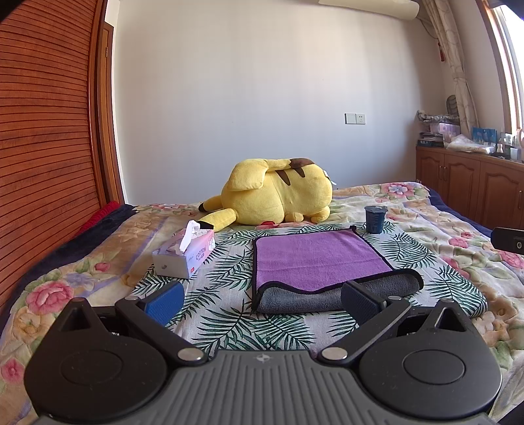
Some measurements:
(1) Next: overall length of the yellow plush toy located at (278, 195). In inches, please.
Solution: 15.0
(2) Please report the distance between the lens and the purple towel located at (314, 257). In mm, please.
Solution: 526
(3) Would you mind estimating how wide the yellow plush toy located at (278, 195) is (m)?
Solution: 0.221
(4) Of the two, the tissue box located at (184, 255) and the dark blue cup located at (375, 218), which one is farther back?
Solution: dark blue cup
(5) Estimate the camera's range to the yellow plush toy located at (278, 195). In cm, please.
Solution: 80.3
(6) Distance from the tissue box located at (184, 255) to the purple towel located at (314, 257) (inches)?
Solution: 10.8
